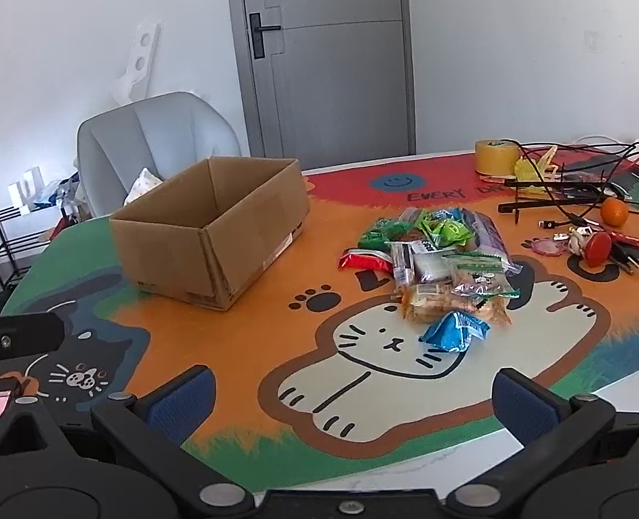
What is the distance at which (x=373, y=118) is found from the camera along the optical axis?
2.207 m

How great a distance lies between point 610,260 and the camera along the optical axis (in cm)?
44.7

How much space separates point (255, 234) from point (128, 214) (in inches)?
6.45

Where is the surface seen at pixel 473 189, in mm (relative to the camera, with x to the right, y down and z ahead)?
(248, -114, 668)

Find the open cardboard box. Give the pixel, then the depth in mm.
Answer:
[211,231], 407 mm

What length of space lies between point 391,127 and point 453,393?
210.6 centimetres

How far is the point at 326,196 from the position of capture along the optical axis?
2.310 feet

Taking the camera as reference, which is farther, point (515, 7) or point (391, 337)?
point (515, 7)

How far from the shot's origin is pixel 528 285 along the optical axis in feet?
1.407

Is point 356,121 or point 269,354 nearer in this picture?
point 269,354

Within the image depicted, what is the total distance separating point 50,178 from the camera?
2.036 m

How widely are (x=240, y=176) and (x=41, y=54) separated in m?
1.987

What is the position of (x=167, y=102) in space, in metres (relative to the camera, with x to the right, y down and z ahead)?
(-0.445, -0.453, 1.154)

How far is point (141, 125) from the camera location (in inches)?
43.98

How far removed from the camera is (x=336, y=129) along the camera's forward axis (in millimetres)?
2210

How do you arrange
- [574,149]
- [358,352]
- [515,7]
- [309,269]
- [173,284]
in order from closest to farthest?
[358,352] < [173,284] < [309,269] < [574,149] < [515,7]

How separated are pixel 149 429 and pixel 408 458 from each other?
0.808 feet

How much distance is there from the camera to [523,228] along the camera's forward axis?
53.5 cm
